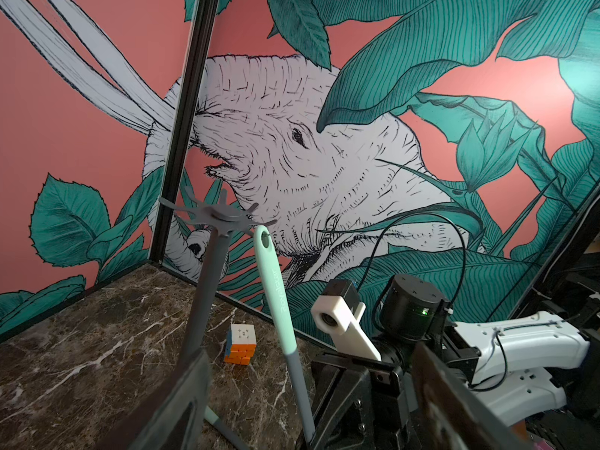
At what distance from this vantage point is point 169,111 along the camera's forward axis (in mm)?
679

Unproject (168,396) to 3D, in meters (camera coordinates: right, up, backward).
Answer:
(-0.036, -0.044, -0.072)

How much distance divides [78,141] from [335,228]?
1.932 feet

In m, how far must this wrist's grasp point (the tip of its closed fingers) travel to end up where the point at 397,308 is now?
0.240

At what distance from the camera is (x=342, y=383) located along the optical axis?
247 mm

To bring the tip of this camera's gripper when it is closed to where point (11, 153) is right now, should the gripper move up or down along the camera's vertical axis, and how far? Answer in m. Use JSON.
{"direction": "up", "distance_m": 0.155}

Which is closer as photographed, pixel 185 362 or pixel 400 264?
pixel 185 362

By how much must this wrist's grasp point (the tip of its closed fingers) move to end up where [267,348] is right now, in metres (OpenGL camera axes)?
(-0.083, -0.244, -0.553)

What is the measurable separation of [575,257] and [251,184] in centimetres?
82.8

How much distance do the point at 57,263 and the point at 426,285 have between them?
28.05 inches

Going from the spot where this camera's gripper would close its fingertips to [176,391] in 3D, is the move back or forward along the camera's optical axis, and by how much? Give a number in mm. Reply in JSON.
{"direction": "back", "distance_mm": 22}

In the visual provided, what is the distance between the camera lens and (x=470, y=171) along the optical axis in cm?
59.4

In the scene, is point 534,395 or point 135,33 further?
point 135,33

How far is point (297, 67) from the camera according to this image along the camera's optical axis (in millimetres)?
621

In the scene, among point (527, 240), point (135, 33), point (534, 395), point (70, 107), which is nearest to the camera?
point (534, 395)

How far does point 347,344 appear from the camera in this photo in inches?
10.85

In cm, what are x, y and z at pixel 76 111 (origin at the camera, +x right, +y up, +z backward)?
(-41.2, 19.7, -47.5)

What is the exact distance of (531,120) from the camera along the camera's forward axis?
0.542 meters

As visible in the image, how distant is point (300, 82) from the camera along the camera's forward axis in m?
0.628

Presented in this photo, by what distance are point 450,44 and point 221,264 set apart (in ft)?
2.124

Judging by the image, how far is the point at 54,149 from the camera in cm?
46.8

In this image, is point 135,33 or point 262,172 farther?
point 262,172

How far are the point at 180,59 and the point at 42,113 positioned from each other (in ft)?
1.099

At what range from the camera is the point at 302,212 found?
2.345 ft

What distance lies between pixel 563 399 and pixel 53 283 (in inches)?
36.99

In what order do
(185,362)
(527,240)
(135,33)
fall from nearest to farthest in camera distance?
(185,362)
(135,33)
(527,240)

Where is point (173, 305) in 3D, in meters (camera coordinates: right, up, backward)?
(-0.323, -0.192, -0.666)
